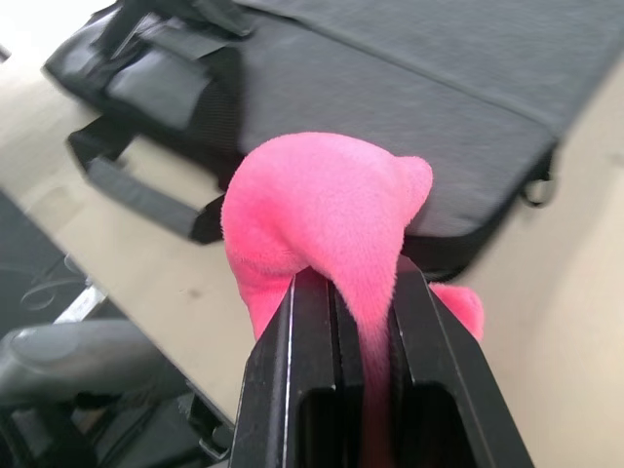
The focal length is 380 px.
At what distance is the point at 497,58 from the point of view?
0.598ft

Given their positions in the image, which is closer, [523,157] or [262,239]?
[262,239]

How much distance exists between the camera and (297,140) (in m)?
0.09

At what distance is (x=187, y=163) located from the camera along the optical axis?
260mm

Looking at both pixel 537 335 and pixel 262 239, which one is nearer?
pixel 262 239

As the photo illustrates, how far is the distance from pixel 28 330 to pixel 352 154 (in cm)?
44.2

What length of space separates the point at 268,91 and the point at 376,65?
59 millimetres

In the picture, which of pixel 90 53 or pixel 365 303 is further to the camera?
pixel 90 53

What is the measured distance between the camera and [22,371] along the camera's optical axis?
356mm

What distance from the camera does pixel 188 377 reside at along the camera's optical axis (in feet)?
0.61

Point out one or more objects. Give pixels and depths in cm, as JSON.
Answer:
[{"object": "fluffy pink plush charm", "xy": [322, 204], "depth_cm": 7.3}]

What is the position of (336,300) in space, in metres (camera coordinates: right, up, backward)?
(0.004, -0.012, -0.067)

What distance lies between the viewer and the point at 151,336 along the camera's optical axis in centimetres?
20.3

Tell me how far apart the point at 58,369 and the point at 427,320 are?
16.79 inches

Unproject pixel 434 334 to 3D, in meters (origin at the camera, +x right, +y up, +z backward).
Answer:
(0.019, -0.016, -0.060)

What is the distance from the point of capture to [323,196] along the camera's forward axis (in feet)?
0.24

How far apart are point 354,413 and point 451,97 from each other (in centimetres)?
15.8

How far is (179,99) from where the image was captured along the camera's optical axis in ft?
0.74
